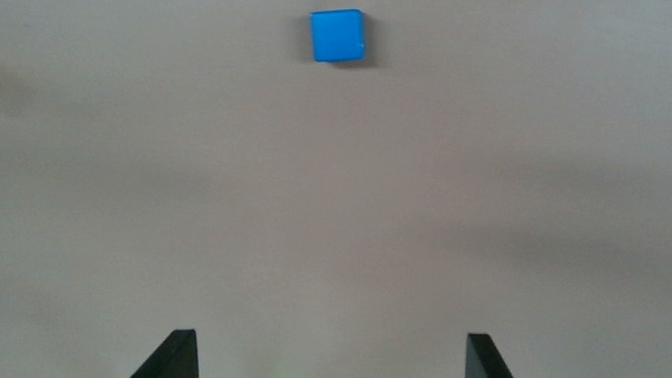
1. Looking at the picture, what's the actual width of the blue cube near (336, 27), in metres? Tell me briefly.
The physical width of the blue cube near (336, 27) comes out to 0.052m.
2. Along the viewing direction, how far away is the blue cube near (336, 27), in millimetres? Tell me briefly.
The distance between the lens and the blue cube near (336, 27) is 466mm.
